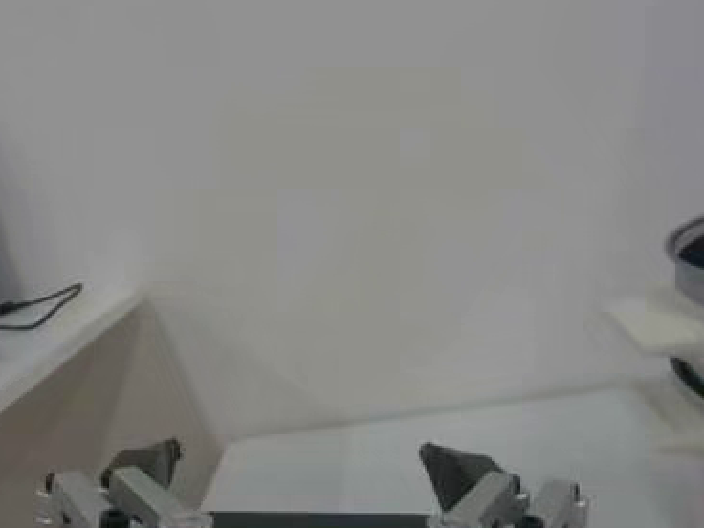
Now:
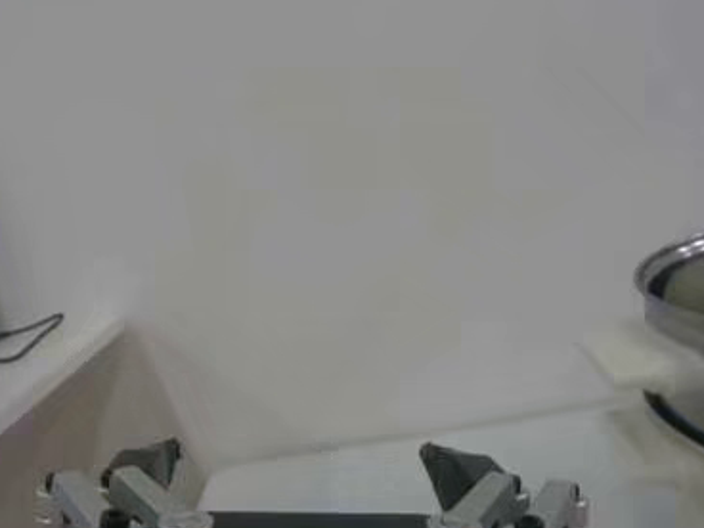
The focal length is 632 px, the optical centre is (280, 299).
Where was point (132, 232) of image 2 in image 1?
[151, 202]
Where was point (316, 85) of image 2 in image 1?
[338, 52]
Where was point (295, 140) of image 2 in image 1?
[316, 109]
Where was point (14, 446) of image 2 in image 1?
[32, 415]
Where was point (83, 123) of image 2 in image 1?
[102, 91]
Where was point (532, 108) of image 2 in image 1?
[560, 76]
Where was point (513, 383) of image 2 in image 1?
[533, 359]
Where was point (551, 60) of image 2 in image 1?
[581, 27]
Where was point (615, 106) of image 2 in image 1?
[646, 75]
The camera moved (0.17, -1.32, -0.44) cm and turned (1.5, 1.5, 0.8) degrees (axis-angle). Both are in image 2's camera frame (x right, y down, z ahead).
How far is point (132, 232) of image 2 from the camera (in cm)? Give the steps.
Same point in image 1: (151, 202)
Lens distortion: small
Without the rotation = (151, 202) rotated by (-1.5, -1.5, -0.8) degrees = (133, 220)
Shift in y = 220 - 232 = -12 px
Pixels from centre = 220 - 299 = -79 px
Depth = (focal length * move down - pixels from centre * move ahead) / shift = (632 * (-1.32) - (-79) * (-0.44)) / (-12) = (-834.24 - 34.76) / (-12) = -869 / (-12) = 72.4 cm
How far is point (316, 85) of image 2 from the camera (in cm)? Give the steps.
Same point in image 1: (338, 52)
Lens distortion: small
Without the rotation = (338, 52) rotated by (-1.5, -1.5, -0.8) degrees = (318, 71)
Shift in y = 71 - 85 = -14 px
Pixels from centre = 71 - 299 = -228 px
Depth = (focal length * move down - pixels from centre * move ahead) / shift = (632 * (-1.32) - (-228) * (-0.44)) / (-14) = (-834.24 - 100.32) / (-14) = -934.56 / (-14) = 66.8 cm
